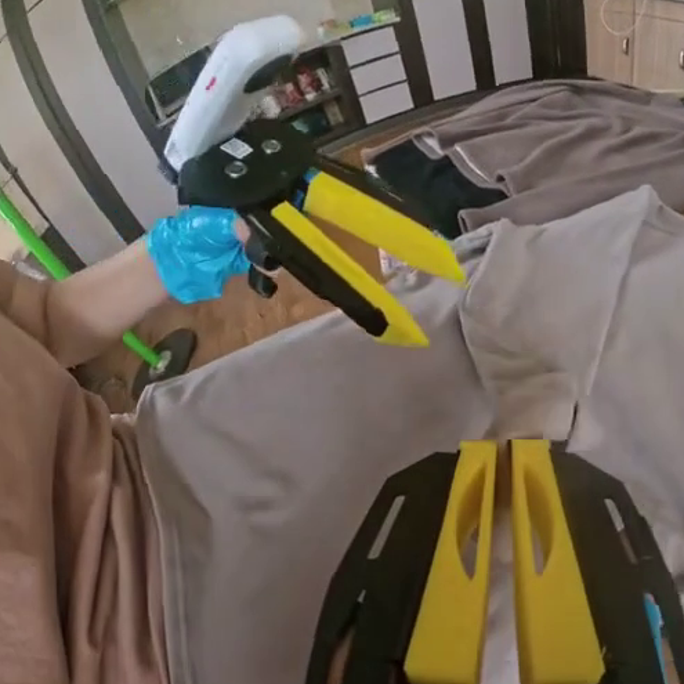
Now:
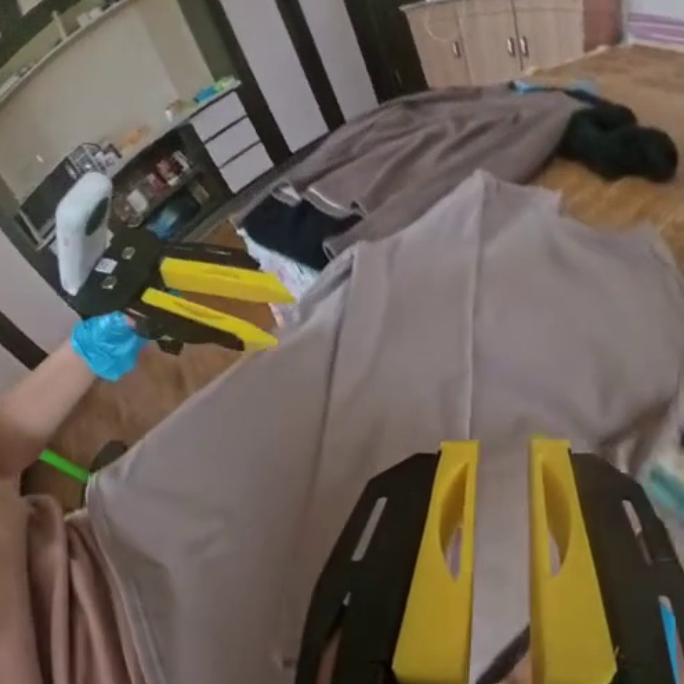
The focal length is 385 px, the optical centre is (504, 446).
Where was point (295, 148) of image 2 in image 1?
[438, 97]
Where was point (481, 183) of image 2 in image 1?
[646, 199]
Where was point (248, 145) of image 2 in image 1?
[393, 81]
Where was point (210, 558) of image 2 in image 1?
[257, 525]
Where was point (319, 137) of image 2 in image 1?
[466, 94]
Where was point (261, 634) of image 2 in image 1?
[293, 630]
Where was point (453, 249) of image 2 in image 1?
[601, 263]
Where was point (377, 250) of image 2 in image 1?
[519, 236]
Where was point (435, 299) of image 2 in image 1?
[570, 313]
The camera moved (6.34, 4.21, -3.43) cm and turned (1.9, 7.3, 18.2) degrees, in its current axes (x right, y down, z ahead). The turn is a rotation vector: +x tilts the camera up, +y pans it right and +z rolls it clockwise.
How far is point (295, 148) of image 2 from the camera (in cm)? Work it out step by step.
In image 1: (438, 97)
Lens distortion: too large to triangulate
Depth by eye ≈ 256.9 cm
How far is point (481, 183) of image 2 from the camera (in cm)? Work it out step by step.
In image 1: (646, 199)
Lens distortion: too large to triangulate
Depth by eye ≈ 57.5 cm
